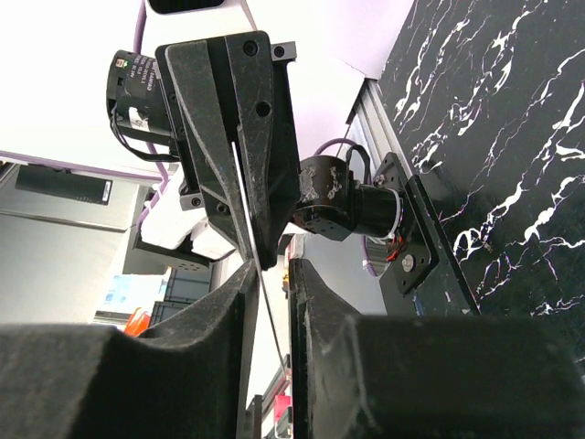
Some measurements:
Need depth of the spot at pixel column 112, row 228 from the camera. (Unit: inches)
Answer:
120.9in, roughly.
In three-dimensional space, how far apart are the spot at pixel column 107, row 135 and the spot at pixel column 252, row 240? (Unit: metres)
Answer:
It's about 0.645m.
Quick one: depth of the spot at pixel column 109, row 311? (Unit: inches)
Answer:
Depth: 106.5in.
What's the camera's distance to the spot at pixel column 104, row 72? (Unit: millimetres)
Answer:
583mm from the camera.
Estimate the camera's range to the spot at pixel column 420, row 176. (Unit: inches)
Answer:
It's roughly 16.5in from the lens.
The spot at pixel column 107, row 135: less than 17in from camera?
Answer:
no
